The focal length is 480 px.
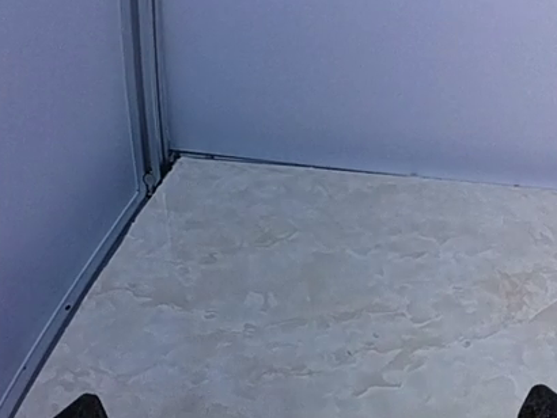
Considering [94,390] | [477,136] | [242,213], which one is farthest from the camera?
[477,136]

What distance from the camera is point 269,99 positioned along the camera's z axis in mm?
482

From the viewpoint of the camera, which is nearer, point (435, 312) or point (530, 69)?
point (435, 312)

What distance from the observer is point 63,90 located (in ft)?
1.128

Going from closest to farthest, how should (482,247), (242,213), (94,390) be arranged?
(94,390) → (482,247) → (242,213)

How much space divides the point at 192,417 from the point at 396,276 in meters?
0.175

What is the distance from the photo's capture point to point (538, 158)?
18.33 inches

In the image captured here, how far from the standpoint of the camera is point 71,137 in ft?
1.205

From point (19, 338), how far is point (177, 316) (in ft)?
0.415

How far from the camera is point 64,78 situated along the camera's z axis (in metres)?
0.344

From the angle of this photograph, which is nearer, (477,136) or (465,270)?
(465,270)

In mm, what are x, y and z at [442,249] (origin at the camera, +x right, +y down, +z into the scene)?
(128, 32, 362)

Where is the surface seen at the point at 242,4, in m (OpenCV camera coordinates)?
(-0.036, -0.195, 0.432)

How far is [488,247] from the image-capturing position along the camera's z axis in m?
0.363

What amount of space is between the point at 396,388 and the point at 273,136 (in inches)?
12.41

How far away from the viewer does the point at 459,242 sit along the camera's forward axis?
371 millimetres

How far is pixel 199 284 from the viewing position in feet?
1.078

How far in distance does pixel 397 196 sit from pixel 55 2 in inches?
13.12

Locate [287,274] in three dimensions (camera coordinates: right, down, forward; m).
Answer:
(0.006, 0.047, 0.338)

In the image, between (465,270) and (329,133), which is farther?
(329,133)

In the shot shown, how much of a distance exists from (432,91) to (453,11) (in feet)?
0.274

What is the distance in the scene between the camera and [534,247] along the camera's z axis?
36.1 centimetres

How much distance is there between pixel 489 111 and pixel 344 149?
0.517 feet
